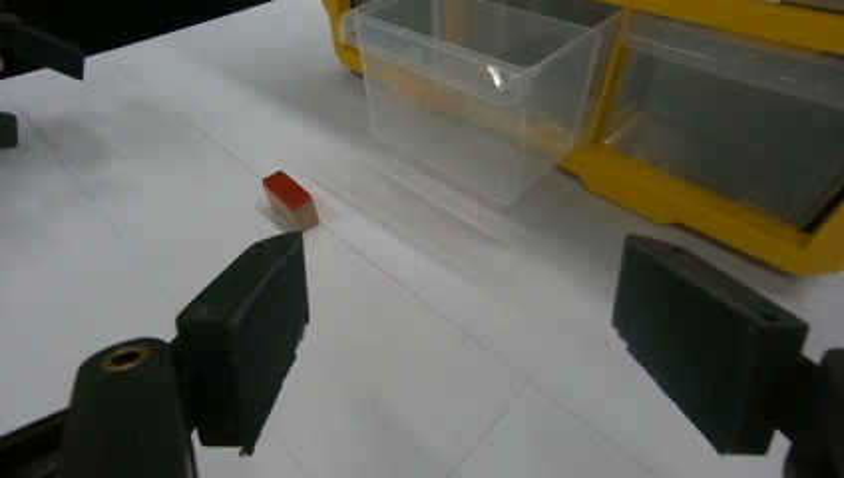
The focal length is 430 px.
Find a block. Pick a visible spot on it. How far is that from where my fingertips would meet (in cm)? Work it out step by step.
Where the fingertips would meet: pixel (455, 263), depth ≈ 11.2 cm
Block: pixel (291, 202), depth ≈ 25.0 cm
Ahead = object depth − fingertip depth = 25.0 − 11.2 = 13.8 cm
Right of the fingertips ≈ -8.4 cm
Down from the fingertips ≈ -2.8 cm
Straight-line distance = √(ahead² + right² + down²) = √(13.8² + (-8.4)² + (-2.8)²) = 16.4 cm
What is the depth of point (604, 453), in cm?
17.4
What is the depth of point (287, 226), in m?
0.272
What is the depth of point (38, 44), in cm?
29.9
